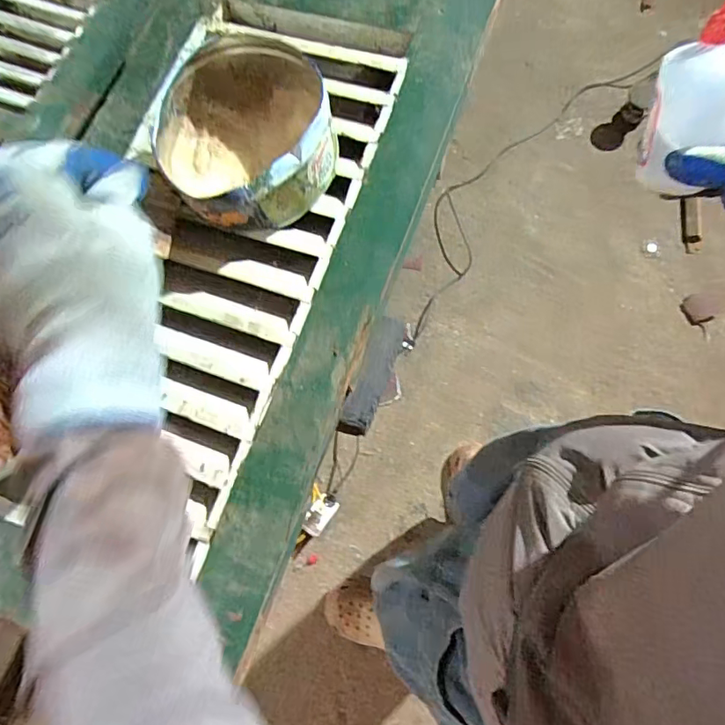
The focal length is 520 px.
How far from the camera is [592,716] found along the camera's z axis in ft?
0.890

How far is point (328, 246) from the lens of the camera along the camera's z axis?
0.438 metres

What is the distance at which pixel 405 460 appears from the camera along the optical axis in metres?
1.294

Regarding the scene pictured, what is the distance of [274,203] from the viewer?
417 mm

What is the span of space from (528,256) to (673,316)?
40.7 cm

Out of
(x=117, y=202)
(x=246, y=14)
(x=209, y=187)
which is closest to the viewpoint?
(x=117, y=202)

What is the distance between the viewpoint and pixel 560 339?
4.521ft

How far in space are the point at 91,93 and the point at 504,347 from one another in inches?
41.03

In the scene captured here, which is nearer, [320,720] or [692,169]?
[692,169]

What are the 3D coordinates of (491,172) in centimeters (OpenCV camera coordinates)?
(36.3, -53.3, 146.6)

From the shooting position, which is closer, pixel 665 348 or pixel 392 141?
pixel 392 141

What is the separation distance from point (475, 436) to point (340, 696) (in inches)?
26.37

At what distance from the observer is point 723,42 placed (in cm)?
32.9

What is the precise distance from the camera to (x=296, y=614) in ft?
3.953

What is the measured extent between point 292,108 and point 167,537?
38.8 cm

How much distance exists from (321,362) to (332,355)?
10 mm

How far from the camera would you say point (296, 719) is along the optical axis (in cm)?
113.5

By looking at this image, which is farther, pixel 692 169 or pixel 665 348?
pixel 665 348

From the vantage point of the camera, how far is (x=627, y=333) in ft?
4.509

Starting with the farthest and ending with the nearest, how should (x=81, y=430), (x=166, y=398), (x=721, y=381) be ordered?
1. (x=721, y=381)
2. (x=166, y=398)
3. (x=81, y=430)

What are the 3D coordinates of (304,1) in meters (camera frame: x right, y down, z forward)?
(-0.056, -0.351, 0.507)

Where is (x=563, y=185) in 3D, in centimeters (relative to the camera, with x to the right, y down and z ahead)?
(56.6, -49.9, 146.7)

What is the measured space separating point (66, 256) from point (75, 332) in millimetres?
34
